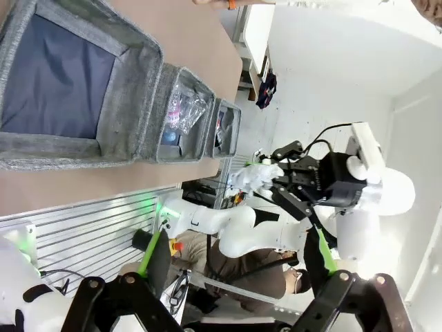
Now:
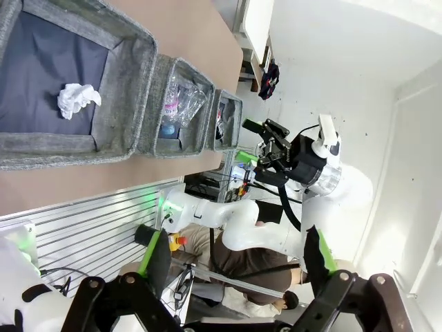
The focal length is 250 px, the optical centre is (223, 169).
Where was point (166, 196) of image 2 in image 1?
[163, 201]
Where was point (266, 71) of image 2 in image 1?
[264, 81]
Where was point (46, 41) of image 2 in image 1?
[57, 45]
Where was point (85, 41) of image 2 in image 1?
[94, 47]
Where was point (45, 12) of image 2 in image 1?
[57, 17]
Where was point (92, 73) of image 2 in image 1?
[99, 79]
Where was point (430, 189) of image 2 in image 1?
[425, 199]
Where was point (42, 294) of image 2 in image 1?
[43, 295]
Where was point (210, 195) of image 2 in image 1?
[206, 202]
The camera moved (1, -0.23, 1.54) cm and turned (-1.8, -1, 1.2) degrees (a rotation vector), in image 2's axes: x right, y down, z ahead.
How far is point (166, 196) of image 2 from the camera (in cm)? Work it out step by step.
Match in image 1: (163, 201)
Lens distortion: small
With the camera's turn undone = (163, 201) rotated by (1.8, 1, -1.2) degrees = (168, 194)
Parallax in x = 168 − 166 = 2 px, too small to triangulate
Depth ≈ 106.1 cm
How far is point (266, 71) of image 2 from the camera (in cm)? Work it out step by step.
Match in image 1: (264, 81)
Lens distortion: too large to triangulate
Depth ≈ 260.0 cm
